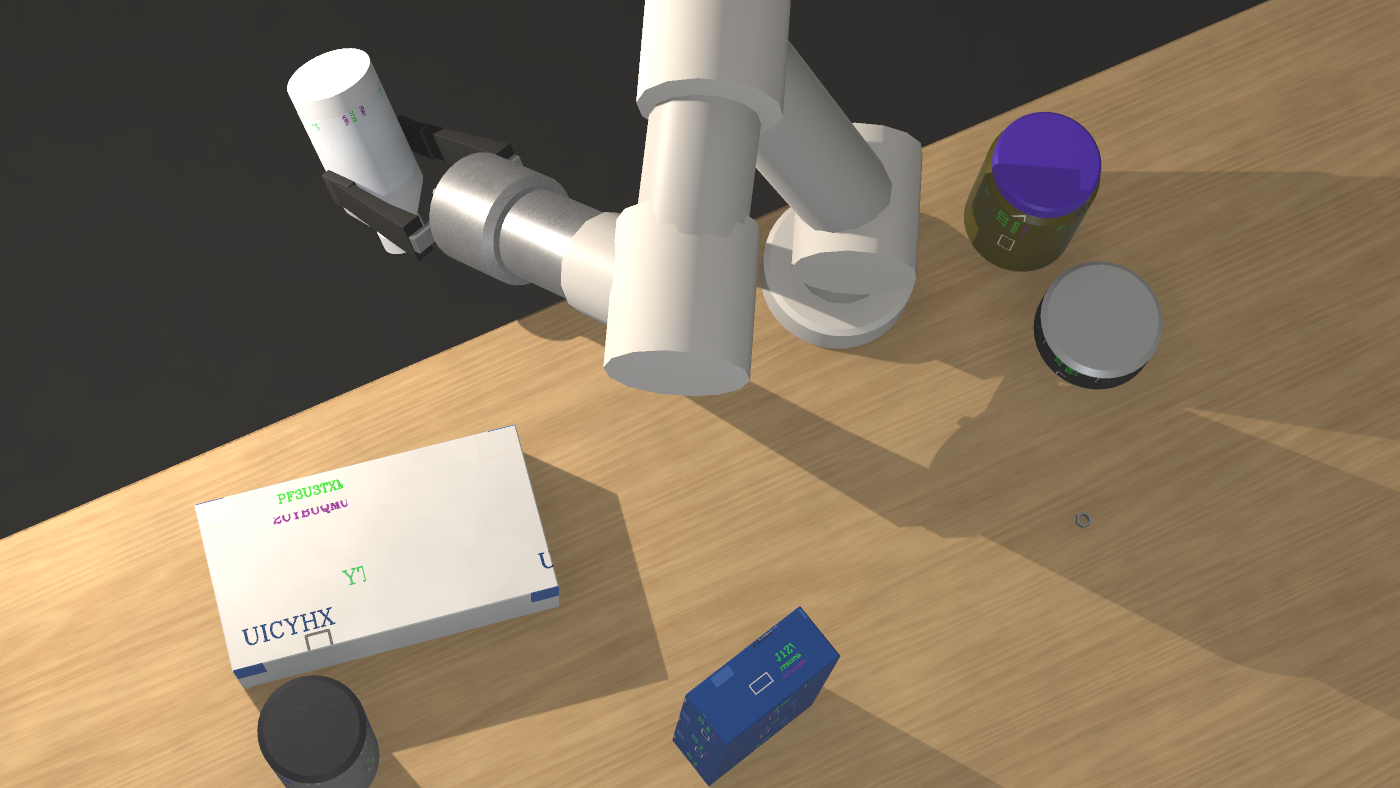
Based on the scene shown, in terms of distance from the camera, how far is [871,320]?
5.508 ft

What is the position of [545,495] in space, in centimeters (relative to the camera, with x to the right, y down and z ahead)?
(-10.5, 6.9, 166.6)

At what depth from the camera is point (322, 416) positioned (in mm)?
1673

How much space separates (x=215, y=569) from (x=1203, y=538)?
66.3 centimetres

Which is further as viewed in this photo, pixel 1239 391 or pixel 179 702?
pixel 1239 391

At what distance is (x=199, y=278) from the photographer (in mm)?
2342

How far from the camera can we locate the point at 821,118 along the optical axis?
4.730ft

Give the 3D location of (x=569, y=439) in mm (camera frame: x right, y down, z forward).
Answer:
(-89, 31, 1678)

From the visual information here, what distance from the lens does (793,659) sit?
4.816ft

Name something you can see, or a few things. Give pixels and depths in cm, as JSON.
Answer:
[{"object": "box", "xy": [754, 695], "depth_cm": 146.0}, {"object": "bottle", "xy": [357, 129], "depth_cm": 153.0}]

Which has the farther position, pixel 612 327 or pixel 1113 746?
pixel 1113 746

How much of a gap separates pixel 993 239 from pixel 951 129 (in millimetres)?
757

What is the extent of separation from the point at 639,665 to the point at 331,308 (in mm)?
814

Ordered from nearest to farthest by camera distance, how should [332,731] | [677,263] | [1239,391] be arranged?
[677,263] → [332,731] → [1239,391]

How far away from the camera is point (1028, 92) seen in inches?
96.42

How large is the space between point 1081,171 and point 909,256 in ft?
0.490

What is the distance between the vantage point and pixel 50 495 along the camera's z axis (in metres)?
2.272

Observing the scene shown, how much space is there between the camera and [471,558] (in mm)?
1588
